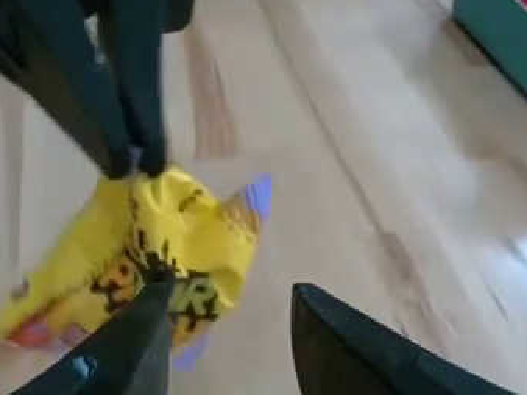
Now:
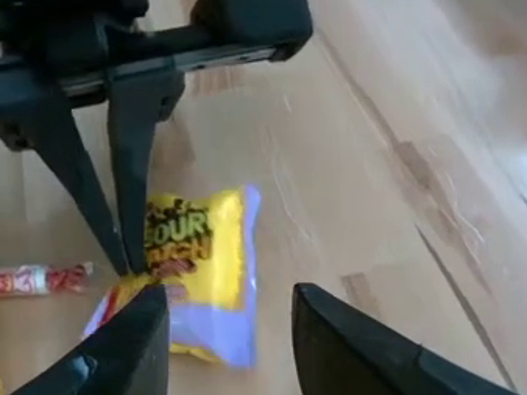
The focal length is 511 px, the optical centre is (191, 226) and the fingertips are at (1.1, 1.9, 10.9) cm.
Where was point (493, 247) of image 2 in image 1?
[465, 343]
